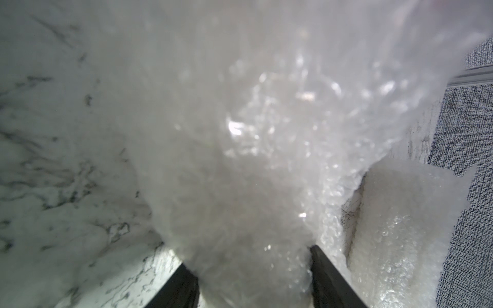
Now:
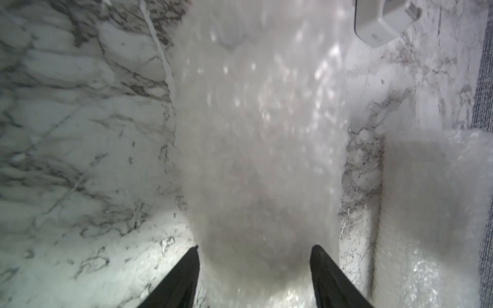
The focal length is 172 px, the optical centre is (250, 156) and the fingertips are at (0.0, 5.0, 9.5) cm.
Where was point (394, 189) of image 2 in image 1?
[372, 212]
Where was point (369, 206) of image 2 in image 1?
[346, 227]
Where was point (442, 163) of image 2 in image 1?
[419, 195]
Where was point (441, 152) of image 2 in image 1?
[418, 185]
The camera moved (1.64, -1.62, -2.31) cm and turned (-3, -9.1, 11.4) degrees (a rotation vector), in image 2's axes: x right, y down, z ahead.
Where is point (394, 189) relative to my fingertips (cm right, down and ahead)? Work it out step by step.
Match in image 1: (372, 212)
Lens distortion: small
Without the rotation = (372, 212) rotated by (3, 9.1, -11.4) degrees = (426, 178)
Disparity in x = 426 − 394 = 32 px
Pixels from centre = 426 − 250 = 176 px
Depth = (focal length × move right − pixels from centre × move ahead) / disparity = (172 × 1.64 − 176 × (-2.31)) / 32 = (282.08 − (-406.56)) / 32 = 688.64 / 32 = 21.5 cm
Right of the camera ≈ 18.0 cm
Down from the camera ≈ 3.9 cm
Offset = (right, down, depth) − fingertips = (18.0, 3.9, 21.5) − (0.0, 5.0, 9.5) = (18.0, -1.1, 12.0) cm
Between the fingers? no
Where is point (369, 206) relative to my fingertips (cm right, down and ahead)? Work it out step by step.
Match in image 1: (346, 227)
Lens distortion: small
Without the rotation = (346, 227) rotated by (3, 9.1, -11.4) degrees = (396, 199)
Disparity in x = 396 − 369 = 27 px
Pixels from centre = 396 − 250 = 146 px
Depth = (focal length × move right − pixels from centre × move ahead) / disparity = (172 × 1.64 − 146 × (-2.31)) / 27 = (282.08 − (-337.26)) / 27 = 619.34 / 27 = 22.9 cm
Right of the camera ≈ 15.9 cm
Down from the camera ≈ 6.2 cm
Offset = (right, down, depth) − fingertips = (15.9, 6.2, 22.9) − (0.0, 5.0, 9.5) = (15.9, 1.2, 13.4) cm
Between the fingers? no
